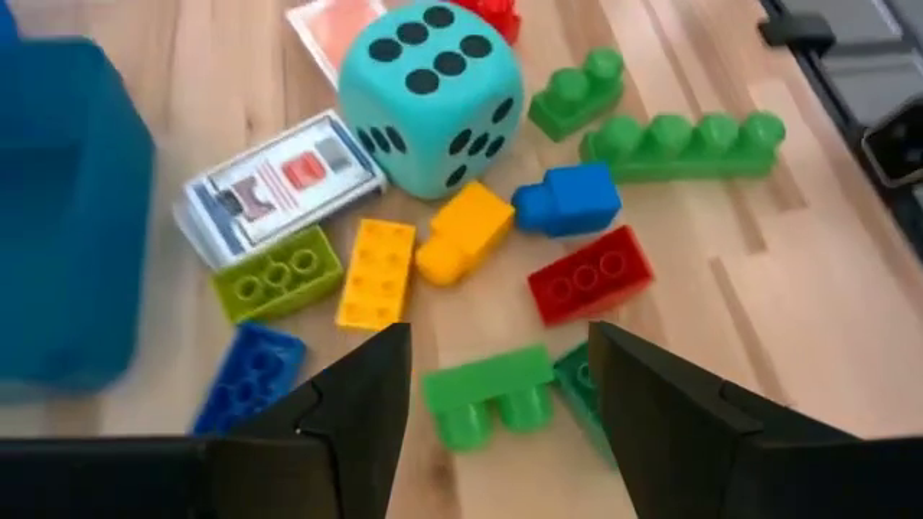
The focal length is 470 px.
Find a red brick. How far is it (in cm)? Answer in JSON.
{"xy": [590, 274], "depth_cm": 25.7}
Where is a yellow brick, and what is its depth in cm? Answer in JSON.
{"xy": [378, 271], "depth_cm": 25.7}
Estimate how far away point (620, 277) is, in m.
0.247
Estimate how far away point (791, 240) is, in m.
0.304
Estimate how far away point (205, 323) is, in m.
0.260
